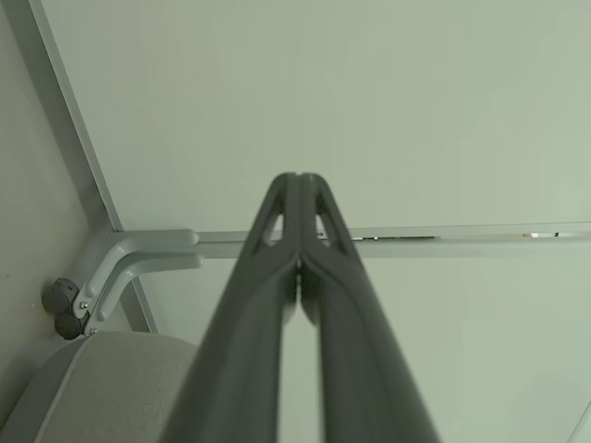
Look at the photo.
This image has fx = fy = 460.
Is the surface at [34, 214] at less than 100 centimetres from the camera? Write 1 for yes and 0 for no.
1
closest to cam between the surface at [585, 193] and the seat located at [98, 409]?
The seat located at [98, 409].
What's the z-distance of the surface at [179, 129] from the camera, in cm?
79.4 centimetres.
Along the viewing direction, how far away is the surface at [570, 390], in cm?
123.8 centimetres.
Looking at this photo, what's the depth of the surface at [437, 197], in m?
0.871 metres.
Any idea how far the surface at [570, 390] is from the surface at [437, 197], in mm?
752 millimetres.
